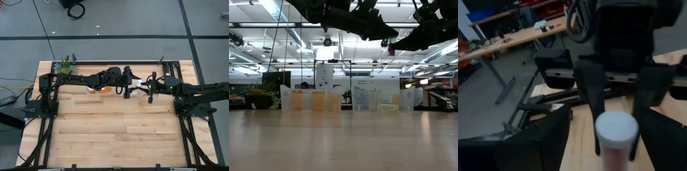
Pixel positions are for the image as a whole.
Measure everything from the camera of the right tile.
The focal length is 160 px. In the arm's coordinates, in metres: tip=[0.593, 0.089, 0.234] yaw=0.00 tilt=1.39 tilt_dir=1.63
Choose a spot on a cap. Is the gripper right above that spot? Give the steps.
Cap: pixel (616, 129)
Where the gripper would land: (607, 114)
Gap right in the image ≈ 0.004 m
Gap up in the image ≈ -0.013 m
Image right, in the arm's axes = (cos(yaw), sin(yaw)) = (cos(0.00), sin(0.00)) = (1.000, 0.000)
Image up, in the arm's axes = (-sin(yaw), cos(yaw)) = (0.000, 1.000)
Move = gap right × image right + gap up × image up = 0.004 × (1.000, 0.000) + (-0.013) × (0.000, 1.000) = (0.004, -0.013) m
New position = tip + move = (0.593, 0.089) + (0.004, -0.013) = (0.597, 0.076) m
Distance to move = √(0.004² + (-0.013)²) = 0.014 m
Lined up (within 0.02 m)? 0.014 < 0.02, so yes
